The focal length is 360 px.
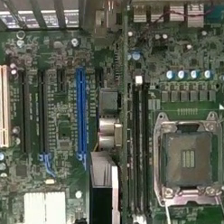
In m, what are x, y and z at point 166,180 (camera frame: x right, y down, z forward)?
(0.059, 0.075, 0.390)

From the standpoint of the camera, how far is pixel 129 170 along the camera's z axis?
1.270ft

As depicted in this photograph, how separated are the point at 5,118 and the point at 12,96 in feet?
0.086

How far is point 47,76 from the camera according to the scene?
38.2cm

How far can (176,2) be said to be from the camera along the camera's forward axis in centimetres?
36.2

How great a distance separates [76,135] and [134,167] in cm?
7.2

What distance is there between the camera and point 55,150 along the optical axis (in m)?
0.382

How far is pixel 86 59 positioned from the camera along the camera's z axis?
0.386 meters

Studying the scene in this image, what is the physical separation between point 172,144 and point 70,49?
5.92 inches

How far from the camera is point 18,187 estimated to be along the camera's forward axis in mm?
377

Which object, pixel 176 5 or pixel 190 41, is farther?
pixel 190 41

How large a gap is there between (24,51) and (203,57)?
194 millimetres

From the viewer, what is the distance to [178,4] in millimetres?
366

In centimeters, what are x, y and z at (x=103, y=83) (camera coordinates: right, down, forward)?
(-1.0, -3.0, 38.6)

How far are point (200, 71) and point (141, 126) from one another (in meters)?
0.087

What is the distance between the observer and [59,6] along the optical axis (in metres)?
0.308

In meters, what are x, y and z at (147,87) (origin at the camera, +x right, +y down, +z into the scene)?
(0.038, -0.026, 0.388)

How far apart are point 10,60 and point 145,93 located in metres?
0.150

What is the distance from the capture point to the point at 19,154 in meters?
0.377
